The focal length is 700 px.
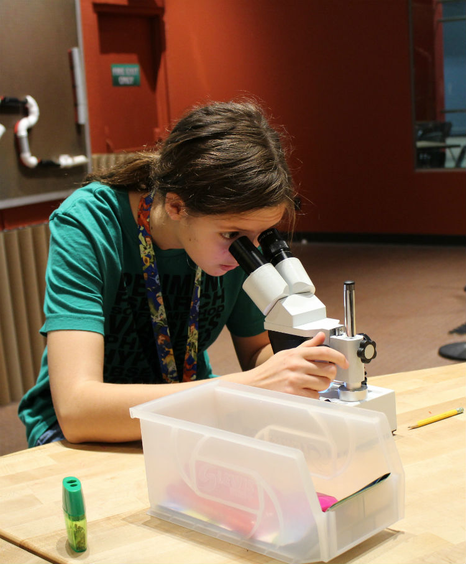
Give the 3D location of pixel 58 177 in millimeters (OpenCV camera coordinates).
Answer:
(-823, -491, 3305)

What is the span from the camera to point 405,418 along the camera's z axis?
1.25 m

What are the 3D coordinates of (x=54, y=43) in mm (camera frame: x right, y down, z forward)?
(-816, -1094, 3223)

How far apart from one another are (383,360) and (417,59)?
11.6ft

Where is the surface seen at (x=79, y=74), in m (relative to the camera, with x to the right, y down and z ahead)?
(-0.73, -0.98, 3.33)

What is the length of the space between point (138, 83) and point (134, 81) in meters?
0.08

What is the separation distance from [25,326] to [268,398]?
247 centimetres

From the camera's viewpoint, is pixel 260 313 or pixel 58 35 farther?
pixel 58 35

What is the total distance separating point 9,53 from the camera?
9.80 ft

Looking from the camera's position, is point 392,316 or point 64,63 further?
point 392,316

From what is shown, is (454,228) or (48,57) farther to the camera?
(454,228)

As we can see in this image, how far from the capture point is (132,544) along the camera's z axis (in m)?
0.88

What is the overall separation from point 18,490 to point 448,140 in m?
5.88

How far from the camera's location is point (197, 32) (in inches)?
244

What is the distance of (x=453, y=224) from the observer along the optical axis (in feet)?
20.7

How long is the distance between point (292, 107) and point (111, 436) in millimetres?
5964

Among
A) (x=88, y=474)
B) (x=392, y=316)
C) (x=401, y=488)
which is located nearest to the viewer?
(x=401, y=488)

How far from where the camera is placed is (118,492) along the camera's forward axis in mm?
1025

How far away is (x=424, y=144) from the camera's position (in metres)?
6.38

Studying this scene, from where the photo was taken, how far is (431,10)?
20.1 ft

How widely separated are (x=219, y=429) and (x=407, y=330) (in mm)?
3551

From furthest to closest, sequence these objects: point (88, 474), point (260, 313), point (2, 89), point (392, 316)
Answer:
point (392, 316) → point (2, 89) → point (260, 313) → point (88, 474)

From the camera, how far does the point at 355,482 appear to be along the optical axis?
0.88 m
